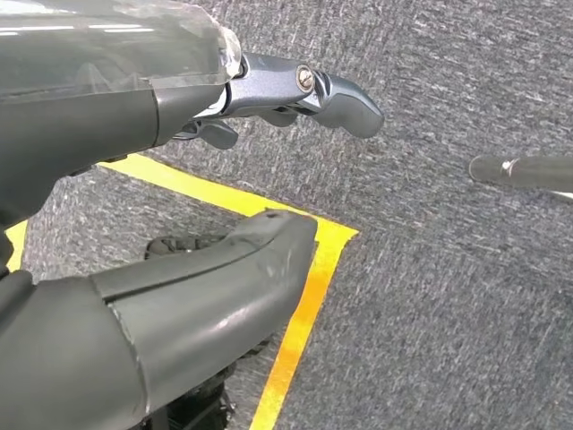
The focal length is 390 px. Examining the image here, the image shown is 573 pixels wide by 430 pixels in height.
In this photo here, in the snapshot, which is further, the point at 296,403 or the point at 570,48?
the point at 296,403

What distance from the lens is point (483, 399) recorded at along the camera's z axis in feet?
1.606

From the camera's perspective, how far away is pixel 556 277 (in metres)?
0.438

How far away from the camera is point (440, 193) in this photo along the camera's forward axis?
1.425ft

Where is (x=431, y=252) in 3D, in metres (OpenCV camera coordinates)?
(0.168, 0.043, 0.452)

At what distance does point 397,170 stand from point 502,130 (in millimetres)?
115

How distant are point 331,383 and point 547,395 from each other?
264 mm

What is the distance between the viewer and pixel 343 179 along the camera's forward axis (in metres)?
0.446

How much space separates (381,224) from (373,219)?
11 millimetres

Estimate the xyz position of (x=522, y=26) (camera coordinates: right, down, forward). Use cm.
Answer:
(23.3, -18.6, 38.3)

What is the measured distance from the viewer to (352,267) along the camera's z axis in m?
0.471

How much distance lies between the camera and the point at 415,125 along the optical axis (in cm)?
42.0

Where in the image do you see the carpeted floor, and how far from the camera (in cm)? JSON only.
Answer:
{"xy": [483, 313], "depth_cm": 46.2}

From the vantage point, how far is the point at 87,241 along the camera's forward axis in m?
0.516

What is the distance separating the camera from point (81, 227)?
1.676 ft

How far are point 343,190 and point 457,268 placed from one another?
16.1cm
